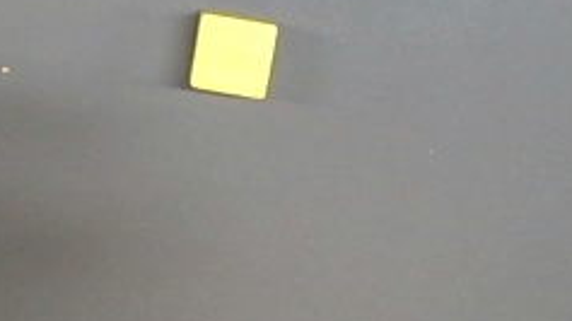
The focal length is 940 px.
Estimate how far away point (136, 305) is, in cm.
67.7
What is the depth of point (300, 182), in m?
0.662
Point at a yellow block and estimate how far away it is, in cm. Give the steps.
Location: (232, 54)
Endpoints: (190, 48), (273, 62)
Size in the image = √((273 − 190)² + (62 − 48)²) = 84 px
Real size ≈ 5.4 cm
Distance from the camera = focal length × real size / size in the image = 940 × 5.4 / 84 = 60.4 cm
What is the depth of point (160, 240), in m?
0.670
